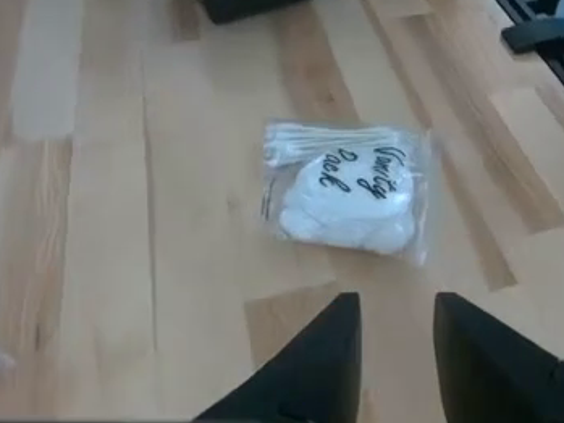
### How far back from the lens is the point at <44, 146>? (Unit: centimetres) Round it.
about 35 cm

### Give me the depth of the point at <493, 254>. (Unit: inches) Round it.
about 10 in

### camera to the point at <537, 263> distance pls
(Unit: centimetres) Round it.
about 26 cm

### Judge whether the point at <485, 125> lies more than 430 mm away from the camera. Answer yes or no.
no

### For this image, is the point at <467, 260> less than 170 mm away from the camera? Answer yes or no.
no

